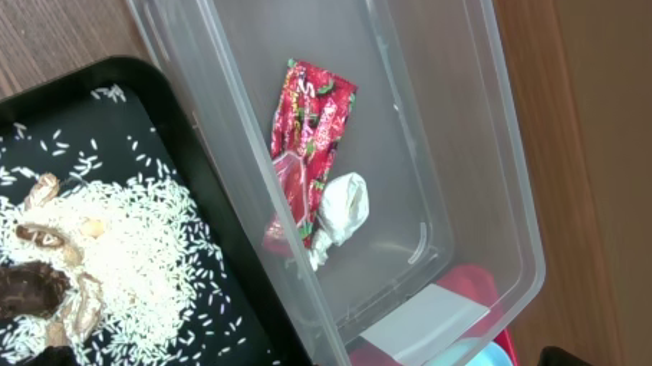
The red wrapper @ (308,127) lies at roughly 13.4 in from the camera.
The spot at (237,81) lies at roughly 8.6 in from the camera.
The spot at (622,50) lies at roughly 19.3 in from the camera.
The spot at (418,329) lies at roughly 13.5 in from the camera.
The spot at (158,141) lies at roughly 11.6 in from the camera.
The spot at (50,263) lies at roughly 10.3 in from the camera.
